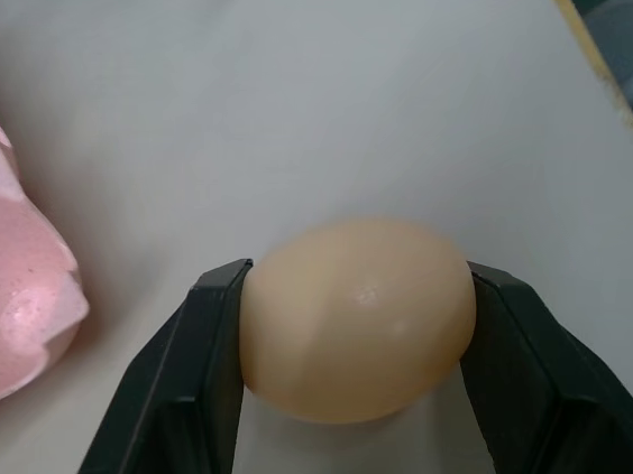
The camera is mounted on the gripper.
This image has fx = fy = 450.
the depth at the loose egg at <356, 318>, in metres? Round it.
0.07 metres
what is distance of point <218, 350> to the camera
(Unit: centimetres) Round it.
7 centimetres
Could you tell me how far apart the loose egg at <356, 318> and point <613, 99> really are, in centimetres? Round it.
10 centimetres
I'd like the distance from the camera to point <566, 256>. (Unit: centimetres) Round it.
10 centimetres
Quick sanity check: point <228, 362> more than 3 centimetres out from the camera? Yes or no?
yes
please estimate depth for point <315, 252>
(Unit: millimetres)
80 millimetres
